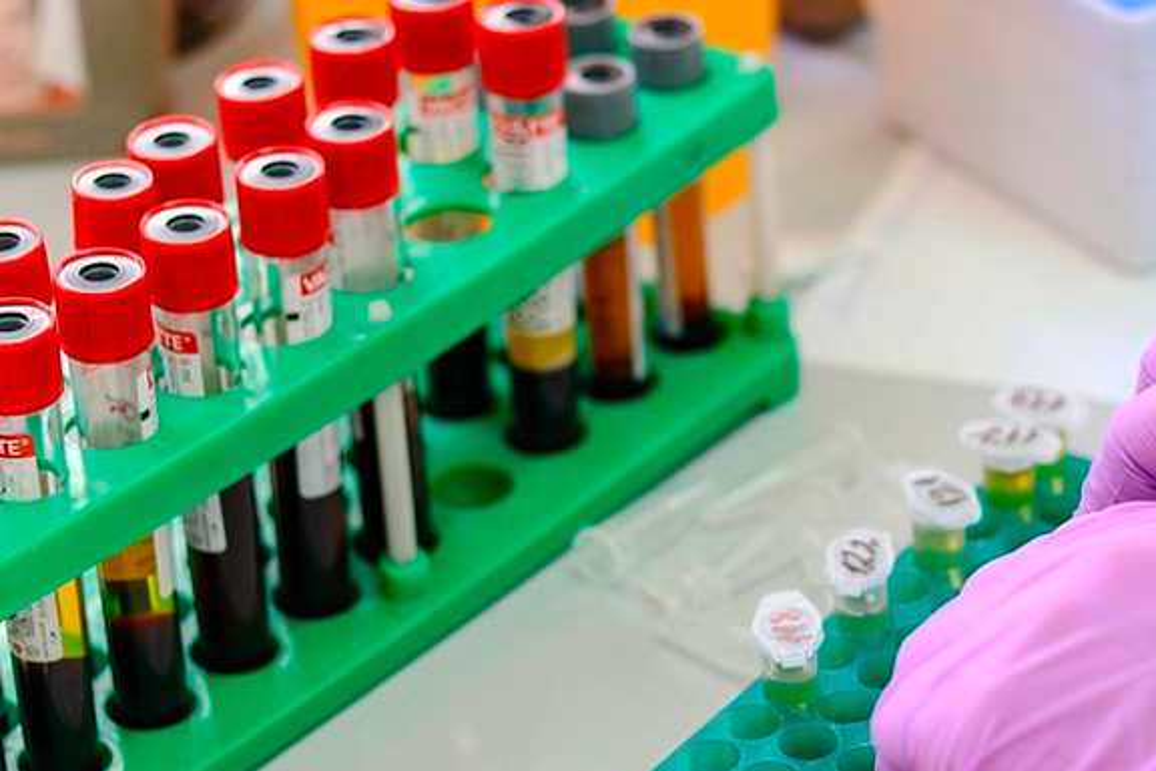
<question>Find the distance between the blood collection tube near [107, 426] and the camera.</question>
<answer>29.4 inches</answer>
<question>Any idea how wide the red cap test tube near [287, 241] is?</question>
<answer>0.7 inches</answer>
<question>Give your best guess for how wide the blood collection tube near [107, 426] is.</question>
<answer>0.6 inches</answer>
